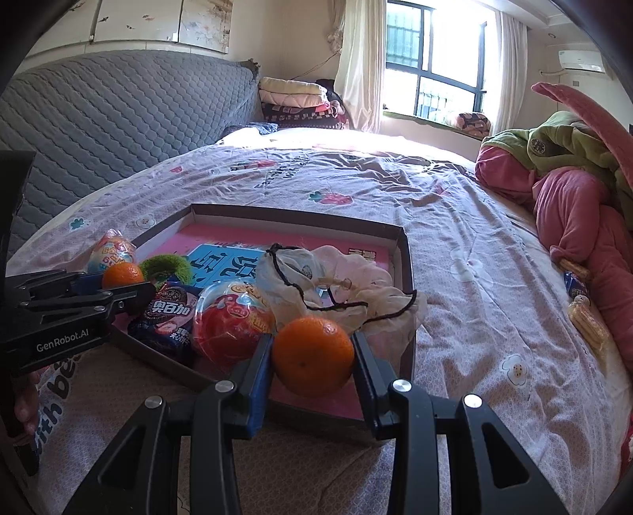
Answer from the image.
### Measured from the camera, is the surface at (307, 367) farther than the surface at (213, 161)? (Y/N)
N

### Seen from the camera, which is farther off, the surface at (355, 277) or the surface at (312, 134)?
The surface at (312, 134)

### How far is the surface at (144, 191) from the surface at (505, 401)?
68.4 cm

### So how far away from us is the surface at (505, 401) in this picture?
12.5 cm

